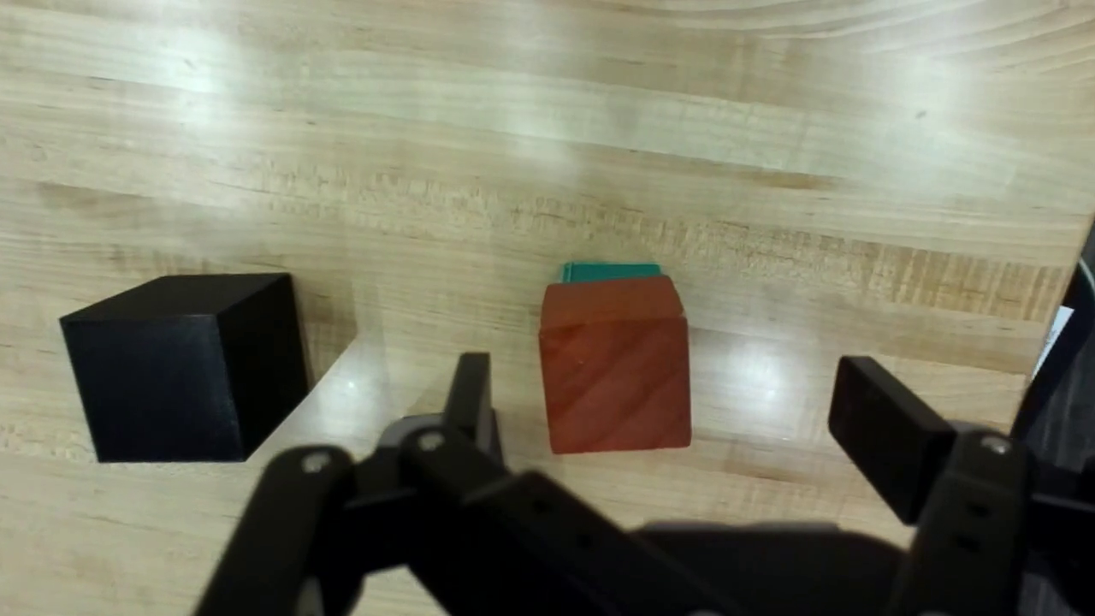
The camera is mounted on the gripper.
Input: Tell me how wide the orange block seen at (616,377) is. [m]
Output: 0.048 m.
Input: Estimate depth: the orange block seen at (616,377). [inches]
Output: 8.0 in.
